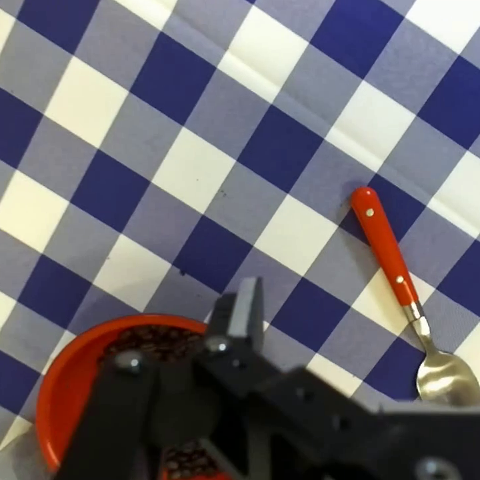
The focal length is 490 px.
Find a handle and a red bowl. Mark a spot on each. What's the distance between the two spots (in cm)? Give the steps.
Handle: pixel (366, 204), depth ~ 32.2 cm
Red bowl: pixel (70, 377), depth ~ 32.8 cm
Difference across the image ~ 22.9 cm
Depth difference = 32.8 - 32.2 = 0.6 cm
Straight-line distance = sqrt(difference across the image**2 + depth difference**2) = sqrt(22.9**2 + 0.6**2) = 22.9 cm
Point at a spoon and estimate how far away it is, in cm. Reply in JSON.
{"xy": [446, 382], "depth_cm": 35.5}
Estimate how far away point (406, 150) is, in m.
0.32
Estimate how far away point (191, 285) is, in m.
0.35
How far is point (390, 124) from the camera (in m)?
0.32
